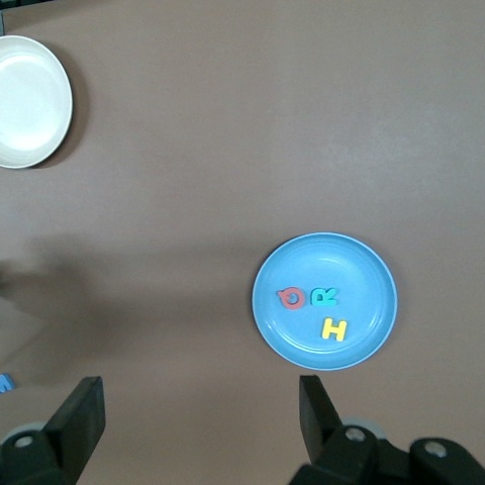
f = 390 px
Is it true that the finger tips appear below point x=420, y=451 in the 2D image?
no
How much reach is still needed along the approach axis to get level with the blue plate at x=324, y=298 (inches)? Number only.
15.3
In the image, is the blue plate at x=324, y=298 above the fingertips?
yes
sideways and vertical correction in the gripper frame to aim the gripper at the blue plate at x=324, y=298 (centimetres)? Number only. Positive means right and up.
[15.3, -6.3]
